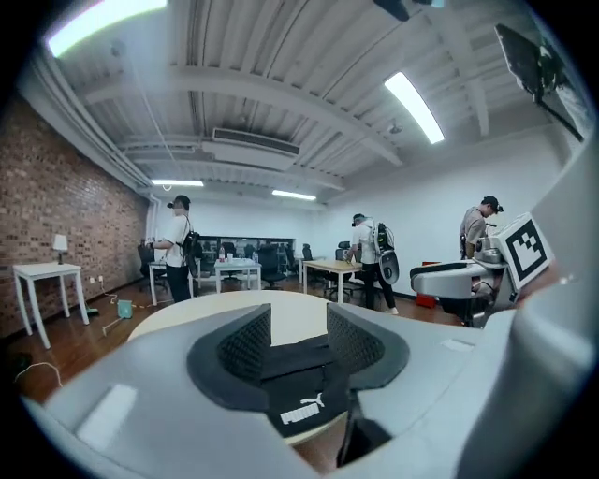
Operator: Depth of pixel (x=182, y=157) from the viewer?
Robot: 2.01 m
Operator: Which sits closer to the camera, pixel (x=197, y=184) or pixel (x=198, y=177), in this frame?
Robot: Pixel (x=197, y=184)
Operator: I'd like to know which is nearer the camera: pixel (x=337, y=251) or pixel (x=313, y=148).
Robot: Pixel (x=313, y=148)
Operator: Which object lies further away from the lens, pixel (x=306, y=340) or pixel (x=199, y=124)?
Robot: Pixel (x=199, y=124)
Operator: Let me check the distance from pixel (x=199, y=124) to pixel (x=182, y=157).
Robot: 0.79 m
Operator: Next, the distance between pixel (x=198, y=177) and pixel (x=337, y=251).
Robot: 4.38 m
